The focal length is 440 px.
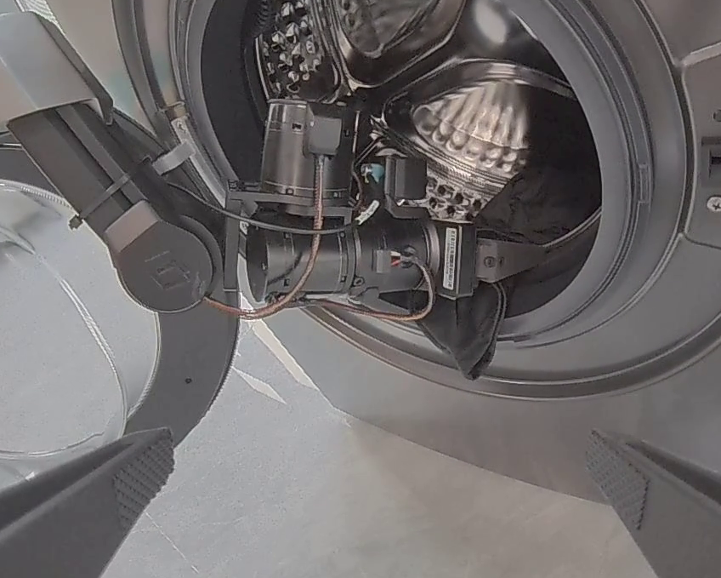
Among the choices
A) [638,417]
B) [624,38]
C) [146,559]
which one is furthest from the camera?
[146,559]

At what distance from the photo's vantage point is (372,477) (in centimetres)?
64.1

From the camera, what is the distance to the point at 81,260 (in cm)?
35.1

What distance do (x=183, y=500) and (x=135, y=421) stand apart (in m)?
0.395

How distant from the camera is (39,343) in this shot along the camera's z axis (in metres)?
0.367

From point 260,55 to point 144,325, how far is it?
0.904 feet

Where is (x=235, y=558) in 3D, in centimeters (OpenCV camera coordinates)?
(-18.7, 41.6, 62.3)

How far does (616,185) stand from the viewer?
18.2cm

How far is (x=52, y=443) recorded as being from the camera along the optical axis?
414 mm

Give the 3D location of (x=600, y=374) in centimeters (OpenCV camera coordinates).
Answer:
(17.1, 6.6, 29.6)

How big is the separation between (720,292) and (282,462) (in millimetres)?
679

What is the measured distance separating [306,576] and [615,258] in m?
0.582

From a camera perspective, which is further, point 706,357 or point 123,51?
point 123,51

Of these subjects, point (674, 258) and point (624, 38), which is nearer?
point (624, 38)

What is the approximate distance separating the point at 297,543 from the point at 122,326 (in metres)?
0.417

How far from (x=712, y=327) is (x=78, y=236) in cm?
46.2

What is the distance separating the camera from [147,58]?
30.5cm

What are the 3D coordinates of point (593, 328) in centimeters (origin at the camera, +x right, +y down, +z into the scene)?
(14.9, 2.9, 26.7)

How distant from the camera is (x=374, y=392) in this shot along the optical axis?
56.5 centimetres

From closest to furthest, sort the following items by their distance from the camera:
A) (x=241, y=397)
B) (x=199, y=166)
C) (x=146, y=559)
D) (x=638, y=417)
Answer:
(x=638, y=417)
(x=199, y=166)
(x=146, y=559)
(x=241, y=397)

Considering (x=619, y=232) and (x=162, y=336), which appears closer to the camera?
(x=619, y=232)

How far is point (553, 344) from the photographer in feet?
0.992

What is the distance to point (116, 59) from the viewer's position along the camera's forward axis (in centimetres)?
31.9
